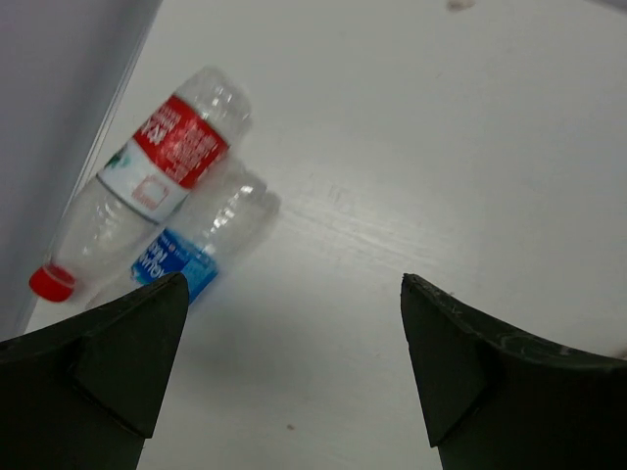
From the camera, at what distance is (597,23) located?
379 millimetres

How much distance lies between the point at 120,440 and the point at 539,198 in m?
0.39

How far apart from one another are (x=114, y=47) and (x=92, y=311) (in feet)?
1.18

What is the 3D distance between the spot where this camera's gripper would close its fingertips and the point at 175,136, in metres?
0.20

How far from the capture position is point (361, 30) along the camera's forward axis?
14.52 inches

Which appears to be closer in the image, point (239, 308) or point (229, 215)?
point (229, 215)

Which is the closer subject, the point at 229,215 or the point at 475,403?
the point at 475,403

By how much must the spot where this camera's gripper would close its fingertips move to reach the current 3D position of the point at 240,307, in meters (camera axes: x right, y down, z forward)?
(-0.054, 0.046, 0.198)

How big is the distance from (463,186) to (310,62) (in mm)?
188

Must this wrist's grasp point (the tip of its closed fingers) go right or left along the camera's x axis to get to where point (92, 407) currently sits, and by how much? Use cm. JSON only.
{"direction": "left", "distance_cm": 4.3}

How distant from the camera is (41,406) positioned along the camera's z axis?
0.227 ft

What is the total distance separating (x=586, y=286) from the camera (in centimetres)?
36.2

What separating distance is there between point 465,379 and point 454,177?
1.014 feet

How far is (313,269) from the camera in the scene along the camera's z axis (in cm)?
35.2

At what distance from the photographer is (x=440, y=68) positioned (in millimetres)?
370

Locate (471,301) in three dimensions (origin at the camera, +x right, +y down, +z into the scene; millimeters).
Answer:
(154, 58, 357)

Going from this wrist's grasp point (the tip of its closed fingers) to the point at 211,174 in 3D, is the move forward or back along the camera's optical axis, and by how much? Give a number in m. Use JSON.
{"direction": "forward", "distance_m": 0.164}

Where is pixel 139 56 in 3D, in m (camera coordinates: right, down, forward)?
(-0.158, -0.173, 0.360)

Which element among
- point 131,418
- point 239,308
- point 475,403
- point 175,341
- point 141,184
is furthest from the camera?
point 239,308

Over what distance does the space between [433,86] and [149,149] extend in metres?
0.27

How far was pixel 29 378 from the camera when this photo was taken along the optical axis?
0.218 feet

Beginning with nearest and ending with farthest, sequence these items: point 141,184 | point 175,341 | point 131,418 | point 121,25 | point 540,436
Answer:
1. point 540,436
2. point 131,418
3. point 175,341
4. point 141,184
5. point 121,25

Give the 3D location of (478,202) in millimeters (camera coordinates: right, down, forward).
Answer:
(164, -35, 363)

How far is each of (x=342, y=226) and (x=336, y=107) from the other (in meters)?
0.11

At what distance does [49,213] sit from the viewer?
0.35m

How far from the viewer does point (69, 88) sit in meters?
0.34
